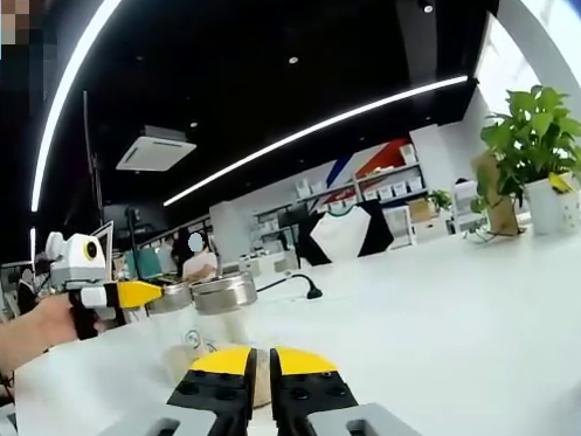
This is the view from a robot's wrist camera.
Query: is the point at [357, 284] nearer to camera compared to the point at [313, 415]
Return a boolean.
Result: false
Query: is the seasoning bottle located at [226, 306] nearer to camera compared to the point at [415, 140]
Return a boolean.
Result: true
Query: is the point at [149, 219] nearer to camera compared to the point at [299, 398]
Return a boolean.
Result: false
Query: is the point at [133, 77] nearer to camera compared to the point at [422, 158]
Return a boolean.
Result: true
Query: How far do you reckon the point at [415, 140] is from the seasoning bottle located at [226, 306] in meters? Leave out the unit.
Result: 5.64
